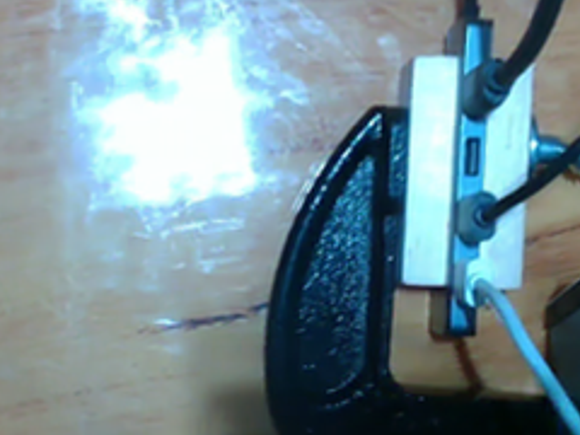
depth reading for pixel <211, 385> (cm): 38
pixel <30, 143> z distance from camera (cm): 38
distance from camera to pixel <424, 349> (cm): 39
